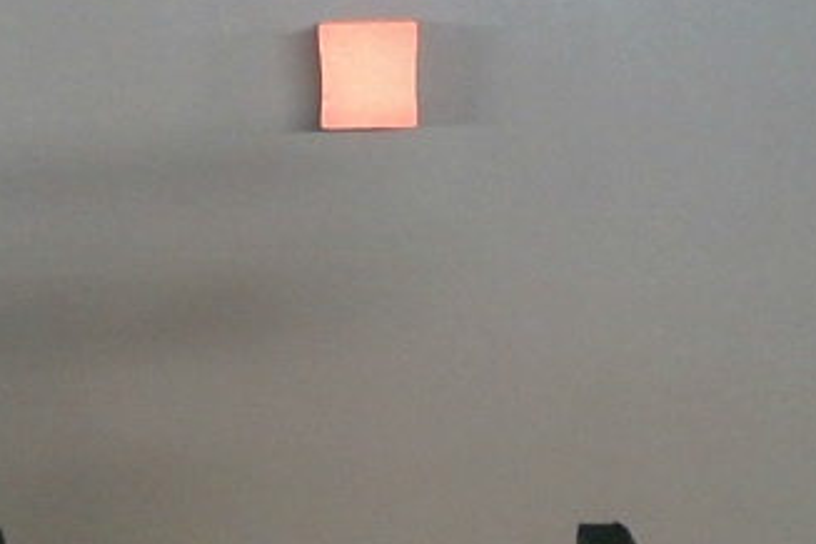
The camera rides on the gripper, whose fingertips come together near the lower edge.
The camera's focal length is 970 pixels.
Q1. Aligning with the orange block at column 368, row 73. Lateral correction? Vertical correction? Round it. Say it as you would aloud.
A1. right: two centimetres, up: eight centimetres

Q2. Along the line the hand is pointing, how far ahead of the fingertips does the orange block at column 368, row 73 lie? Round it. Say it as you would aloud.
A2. forty-four centimetres

